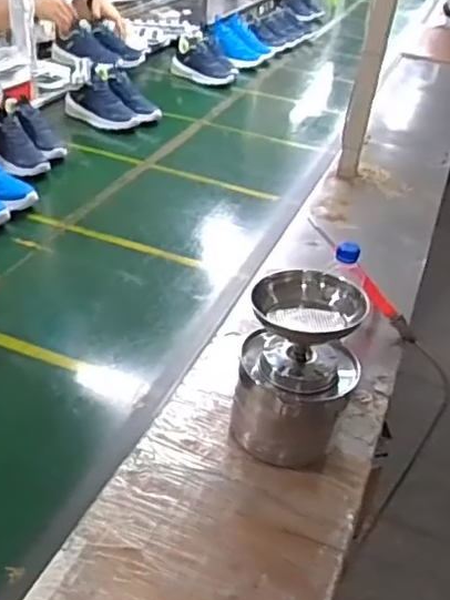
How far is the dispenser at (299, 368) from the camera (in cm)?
74.3
